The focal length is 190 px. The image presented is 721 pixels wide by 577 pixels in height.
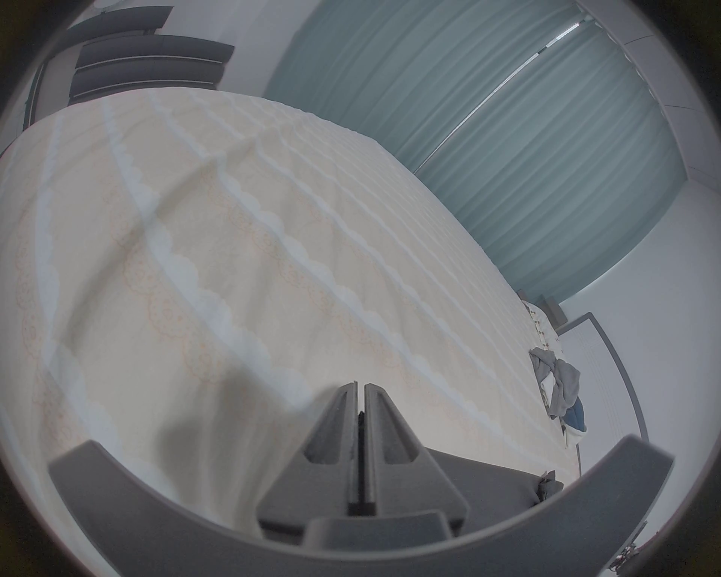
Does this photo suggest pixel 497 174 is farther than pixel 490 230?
No

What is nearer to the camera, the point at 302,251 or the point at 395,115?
the point at 302,251

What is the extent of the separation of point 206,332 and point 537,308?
5.454 ft

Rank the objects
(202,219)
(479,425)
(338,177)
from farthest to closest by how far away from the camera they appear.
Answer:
(338,177)
(479,425)
(202,219)

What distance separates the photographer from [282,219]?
15.2 cm

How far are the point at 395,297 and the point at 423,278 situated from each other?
8.5 centimetres

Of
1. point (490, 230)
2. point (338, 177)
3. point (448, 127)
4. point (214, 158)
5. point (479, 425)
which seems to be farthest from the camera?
point (490, 230)

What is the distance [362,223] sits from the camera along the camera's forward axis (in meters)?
0.232

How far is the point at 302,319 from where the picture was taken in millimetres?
116

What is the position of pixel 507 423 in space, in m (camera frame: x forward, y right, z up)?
(0.195, 0.206, -0.187)

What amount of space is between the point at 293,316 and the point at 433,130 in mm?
1529

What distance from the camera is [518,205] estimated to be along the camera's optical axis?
1080 millimetres

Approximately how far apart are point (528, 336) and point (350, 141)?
995mm

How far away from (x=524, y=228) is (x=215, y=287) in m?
1.731

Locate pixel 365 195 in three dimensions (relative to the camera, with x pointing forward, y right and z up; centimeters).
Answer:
(29.8, 1.1, 15.2)

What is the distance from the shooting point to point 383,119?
1.098 meters

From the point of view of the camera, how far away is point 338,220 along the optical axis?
204 mm

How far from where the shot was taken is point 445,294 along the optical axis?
27.2cm

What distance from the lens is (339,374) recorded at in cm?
11.0

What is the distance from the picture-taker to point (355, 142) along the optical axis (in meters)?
0.562

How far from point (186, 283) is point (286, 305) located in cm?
5.8

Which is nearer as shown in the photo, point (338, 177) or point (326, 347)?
point (326, 347)

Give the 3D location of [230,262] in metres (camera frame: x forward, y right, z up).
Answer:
(0.104, -0.078, 0.016)
